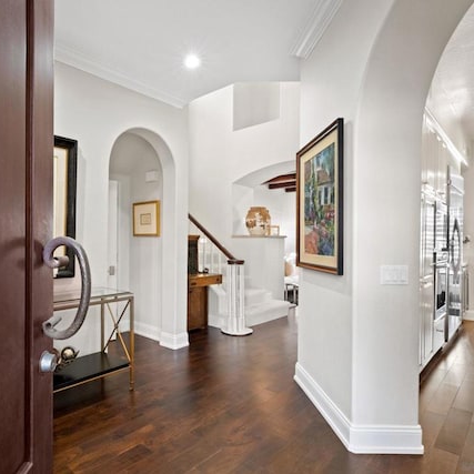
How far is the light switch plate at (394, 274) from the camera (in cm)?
207.4
